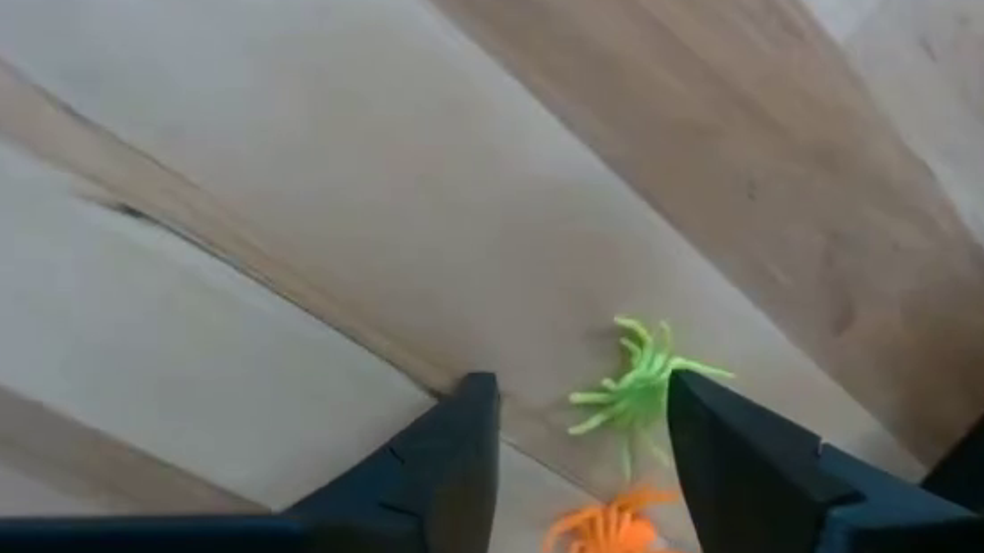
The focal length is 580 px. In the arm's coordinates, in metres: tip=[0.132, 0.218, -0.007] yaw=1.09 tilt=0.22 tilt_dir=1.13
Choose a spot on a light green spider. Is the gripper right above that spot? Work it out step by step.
Light green spider: at (642, 387)
Where the gripper would land: (589, 381)
Offset right in the image ≈ 0.012 m
Offset up in the image ≈ -0.003 m
Image right, in the arm's axes = (cos(yaw), sin(yaw)) = (cos(1.09), sin(1.09)) = (0.462, 0.887)
Image up, in the arm's axes = (-sin(yaw), cos(yaw)) = (-0.887, 0.462)
Move = offset right × image right + offset up × image up = 0.012 × (0.462, 0.887) + (-0.003) × (-0.887, 0.462) = (0.008, 0.009) m
New position = tip + move = (0.132, 0.218) + (0.008, 0.009) = (0.140, 0.227) m
Length of the move = √(0.008² + 0.009²) = 0.012 m
Lined up (within 0.02 m)? 0.012 < 0.02, so yes
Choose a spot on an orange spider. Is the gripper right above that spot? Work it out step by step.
Orange spider: at (609, 536)
Where the gripper would land: (589, 381)
Offset right in the image ≈ 0.006 m
Offset up in the image ≈ -0.038 m
Image right, in the arm's axes = (cos(yaw), sin(yaw)) = (cos(1.09), sin(1.09)) = (0.462, 0.887)
Image up, in the arm's axes = (-sin(yaw), cos(yaw)) = (-0.887, 0.462)
Move = offset right × image right + offset up × image up = 0.006 × (0.462, 0.887) + (-0.038) × (-0.887, 0.462) = (0.036, -0.012) m
New position = tip + move = (0.132, 0.218) + (0.036, -0.012) = (0.168, 0.206) m
Length of the move = √(0.036² + (-0.012)²) = 0.038 m
Lined up (within 0.02 m)? 0.038 ≥ 0.02, so no
